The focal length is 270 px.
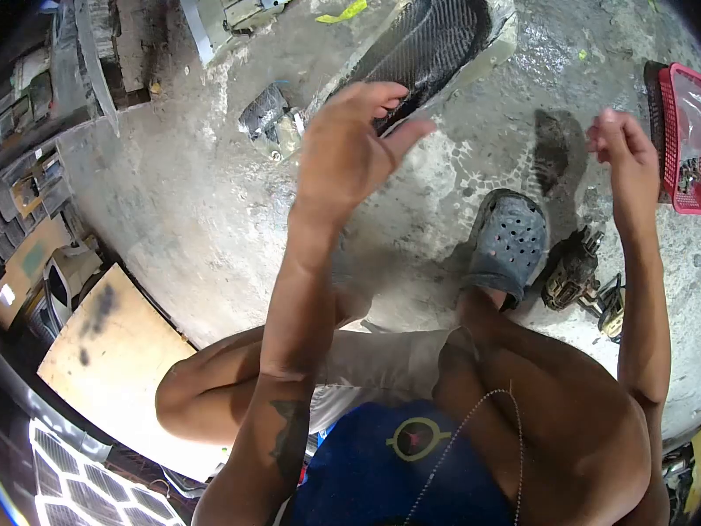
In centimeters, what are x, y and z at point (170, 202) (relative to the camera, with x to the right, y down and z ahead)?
(-57.6, -20.0, 70.9)

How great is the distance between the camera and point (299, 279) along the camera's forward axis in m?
0.249

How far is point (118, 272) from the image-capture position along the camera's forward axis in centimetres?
128.2

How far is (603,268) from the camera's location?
322mm

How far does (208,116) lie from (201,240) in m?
0.427

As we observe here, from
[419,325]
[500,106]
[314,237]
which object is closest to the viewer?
[314,237]

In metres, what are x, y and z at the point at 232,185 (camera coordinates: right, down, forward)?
(-0.270, -0.179, 0.555)

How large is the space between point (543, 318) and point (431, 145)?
420mm

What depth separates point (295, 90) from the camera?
36.0cm

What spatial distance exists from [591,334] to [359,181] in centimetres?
61.7

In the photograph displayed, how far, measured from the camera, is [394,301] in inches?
23.53

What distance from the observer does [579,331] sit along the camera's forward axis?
427 mm

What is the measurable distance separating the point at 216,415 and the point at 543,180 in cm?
57.8

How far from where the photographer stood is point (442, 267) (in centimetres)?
49.0

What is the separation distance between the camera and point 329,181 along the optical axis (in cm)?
20.1

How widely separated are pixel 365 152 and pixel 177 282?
4.108 ft

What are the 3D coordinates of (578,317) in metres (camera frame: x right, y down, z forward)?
(0.485, 0.108, 0.411)

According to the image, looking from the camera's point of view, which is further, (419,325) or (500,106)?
(419,325)

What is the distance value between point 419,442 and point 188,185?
762 mm

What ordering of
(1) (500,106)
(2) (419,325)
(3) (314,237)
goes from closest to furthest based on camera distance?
(3) (314,237)
(1) (500,106)
(2) (419,325)

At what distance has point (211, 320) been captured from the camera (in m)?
1.226
